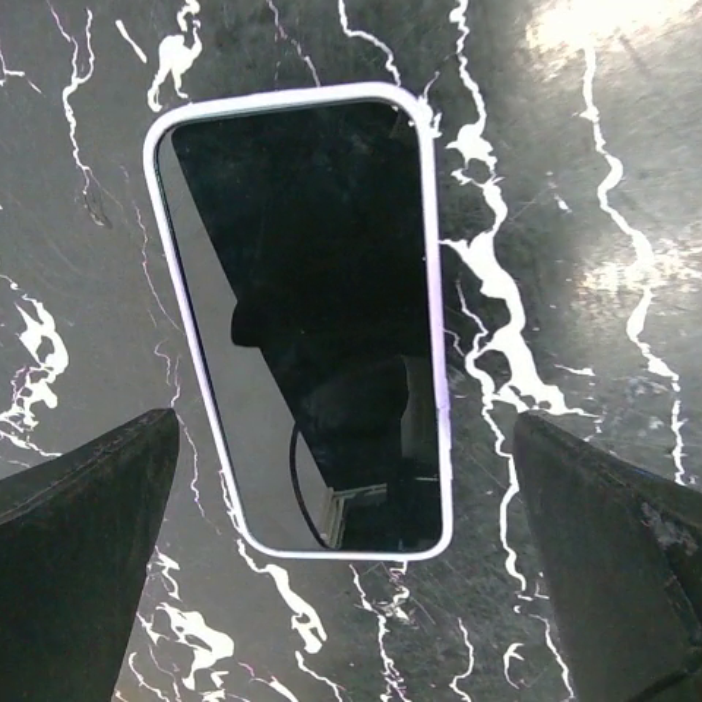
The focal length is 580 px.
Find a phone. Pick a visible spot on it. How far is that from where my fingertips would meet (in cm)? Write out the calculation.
Where the fingertips would meet: at (344, 425), depth ~ 14.9 cm
Phone: at (296, 196), depth ~ 15.8 cm
Forward = object depth - fingertip depth = 15.8 - 14.9 = 0.9 cm
Right of the fingertips ~ -1.4 cm
Down from the fingertips ~ -6.2 cm
Total distance = sqrt(forward**2 + right**2 + down**2) = sqrt(0.9**2 + (-1.4)**2 + (-6.2)**2) = 6.4 cm
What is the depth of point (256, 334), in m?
0.181
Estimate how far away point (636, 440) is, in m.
0.176
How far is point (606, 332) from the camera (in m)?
0.163
